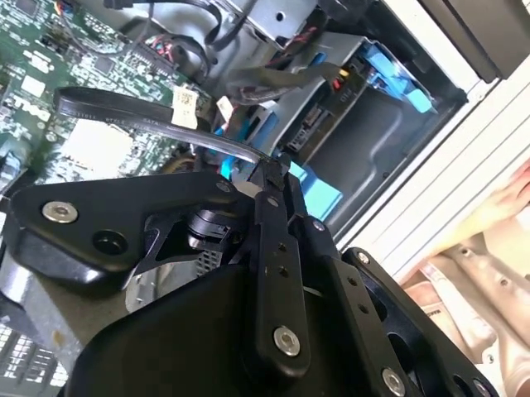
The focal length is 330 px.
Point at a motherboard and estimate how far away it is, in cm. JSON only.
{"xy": [65, 149], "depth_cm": 27.9}
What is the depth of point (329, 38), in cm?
19.5
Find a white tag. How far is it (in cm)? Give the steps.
Location: (185, 98)
Edges: (172, 106), (195, 108)
Size in pixels = sqrt((195 - 172)^2 + (108 - 106)^2) = 23 px
Actual size: about 2.0 cm
Depth = focal length * actual size / size in pixels = 330 * 2.0 / 23 = 28.7 cm
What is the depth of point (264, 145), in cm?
20.1
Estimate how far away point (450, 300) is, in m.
0.623
